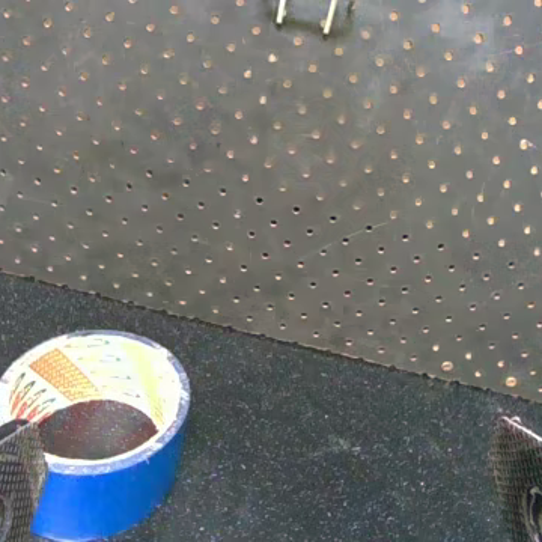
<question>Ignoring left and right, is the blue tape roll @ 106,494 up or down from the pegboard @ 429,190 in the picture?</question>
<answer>down</answer>
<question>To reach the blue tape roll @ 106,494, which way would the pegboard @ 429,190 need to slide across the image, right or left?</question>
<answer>left</answer>
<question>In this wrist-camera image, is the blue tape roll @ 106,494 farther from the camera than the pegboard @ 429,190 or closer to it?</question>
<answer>closer</answer>
